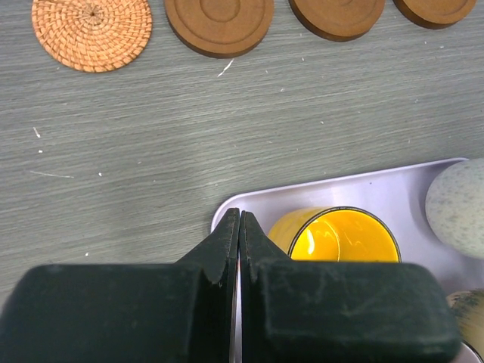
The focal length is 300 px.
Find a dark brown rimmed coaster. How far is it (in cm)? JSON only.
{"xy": [342, 20], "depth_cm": 31.3}
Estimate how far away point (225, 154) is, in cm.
29.1
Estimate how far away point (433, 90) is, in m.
0.335
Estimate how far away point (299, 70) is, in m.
0.310
